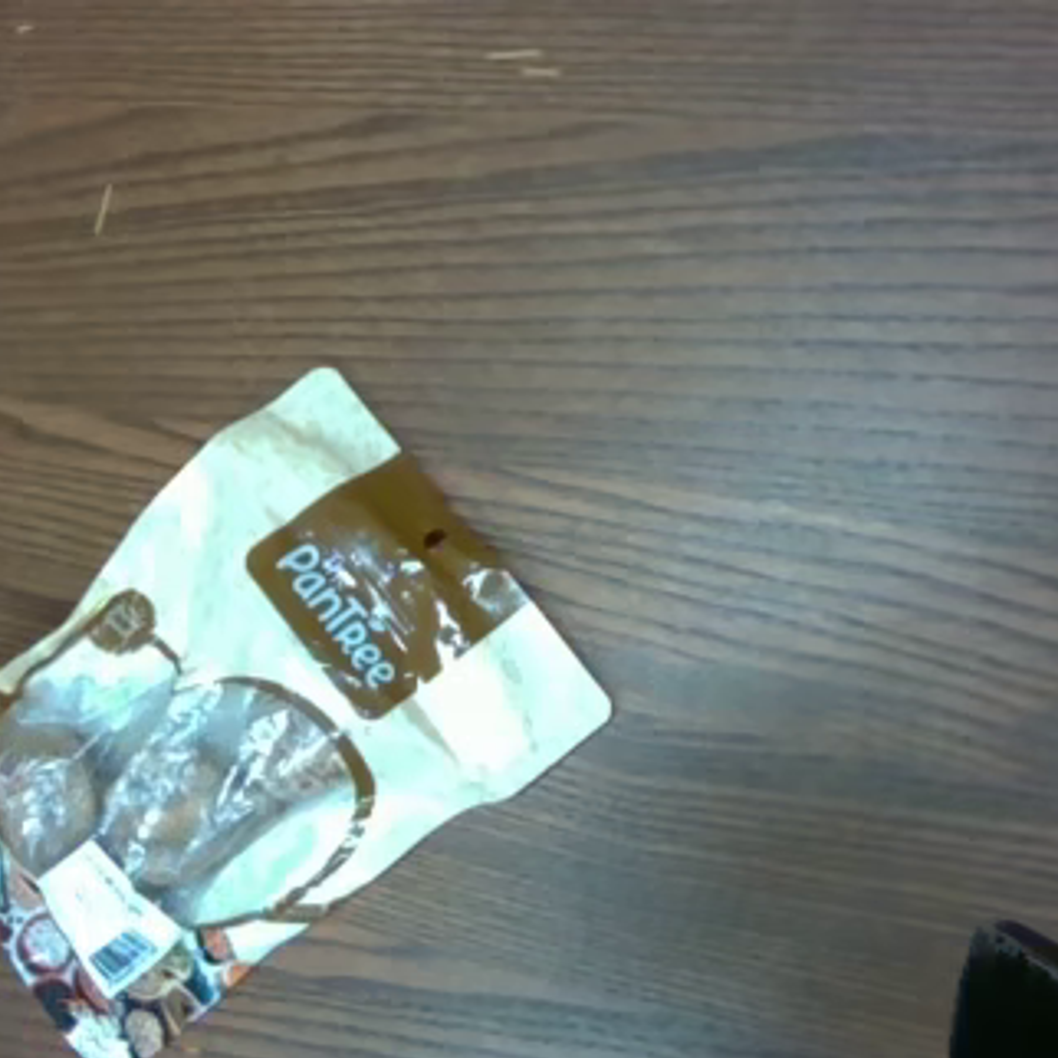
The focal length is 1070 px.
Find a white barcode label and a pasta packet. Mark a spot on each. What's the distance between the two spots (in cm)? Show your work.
White barcode label: pixel (119, 931), depth ≈ 36.8 cm
Pasta packet: pixel (300, 688), depth ≈ 34.7 cm
Offset in the image plane ≈ 10.8 cm
Depth offset = 36.8 − 34.7 = 2.1 cm
Distance = √(offset in the image plane² + depth offset²) = √(10.8² + 2.1²) = 11.0 cm
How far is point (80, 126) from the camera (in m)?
0.420
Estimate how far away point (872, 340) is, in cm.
33.0
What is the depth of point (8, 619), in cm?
41.4
